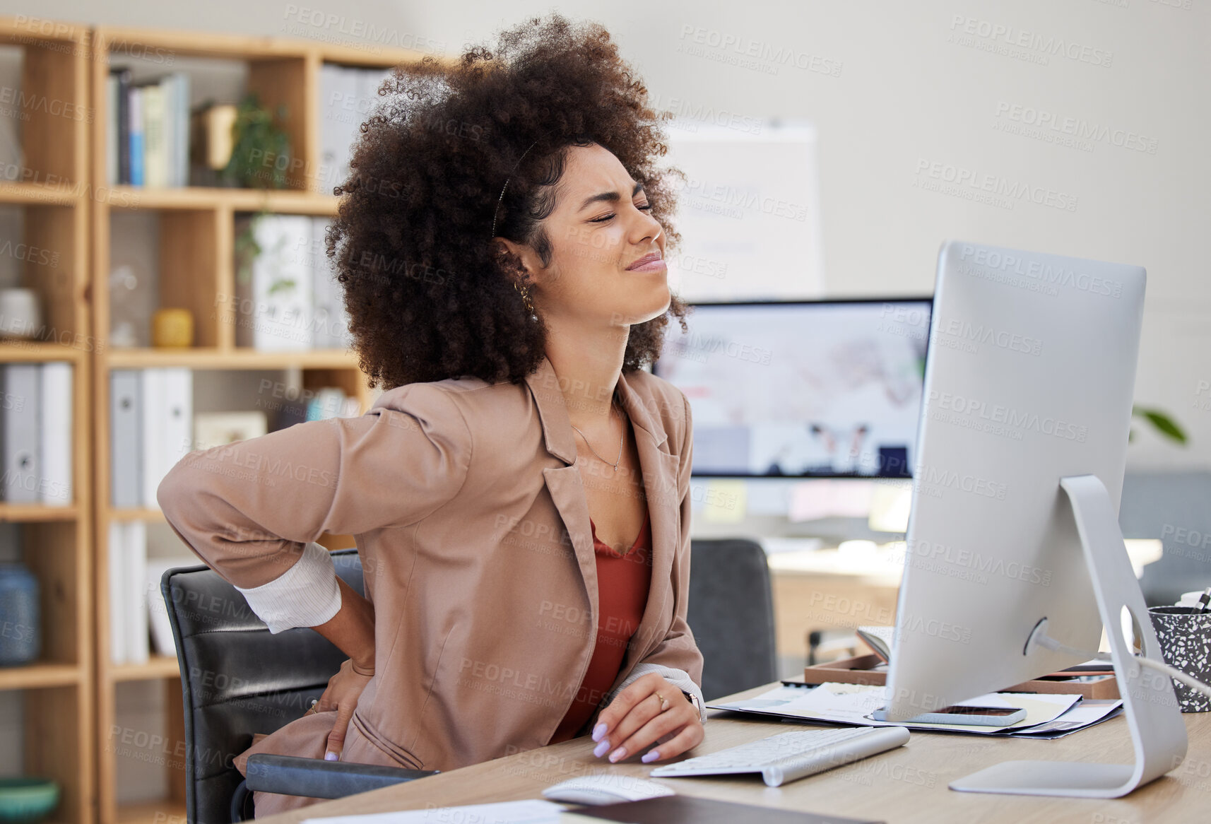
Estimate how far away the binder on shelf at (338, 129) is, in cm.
327.0
